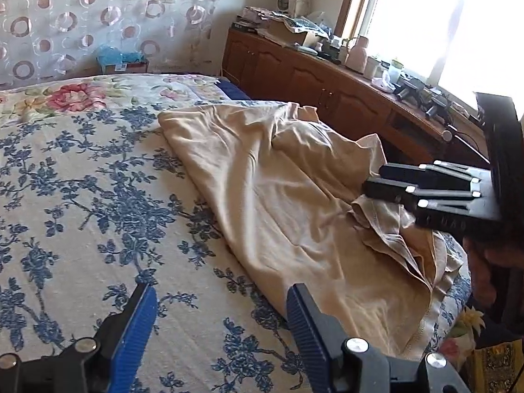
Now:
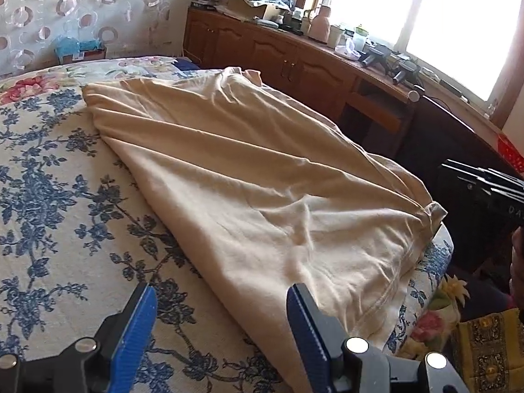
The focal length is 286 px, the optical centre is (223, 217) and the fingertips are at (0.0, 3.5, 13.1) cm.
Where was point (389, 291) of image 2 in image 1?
[419, 311]
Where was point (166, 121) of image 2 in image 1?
[239, 151]
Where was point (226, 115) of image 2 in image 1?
[286, 149]
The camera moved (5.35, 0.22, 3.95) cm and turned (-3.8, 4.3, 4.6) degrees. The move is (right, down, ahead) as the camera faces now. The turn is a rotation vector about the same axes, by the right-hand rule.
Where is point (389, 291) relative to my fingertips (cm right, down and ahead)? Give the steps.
Same point in image 1: (419, 311)
Lens distortion: too large to triangulate
Estimated depth: about 17.7 cm
Right of the camera: about 12.0 cm
Down from the camera: about 5.4 cm
From the fingertips = (right, down, depth) - fingertips = (12.0, 5.4, 17.7) - (0.0, 3.5, 13.1) = (12.0, 1.9, 4.6) cm
Between the fingers? no
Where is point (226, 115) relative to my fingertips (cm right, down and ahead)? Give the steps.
Same point in image 1: (286, 149)
Lens distortion: too large to triangulate
Estimated depth: about 27.7 cm
Right of the camera: about 0.3 cm
Down from the camera: about -10.4 cm
From the fingertips = (right, down, depth) - fingertips = (0.3, -10.4, 27.7) - (0.0, 3.5, 13.1) = (0.3, -13.9, 14.6) cm
Between the fingers? no
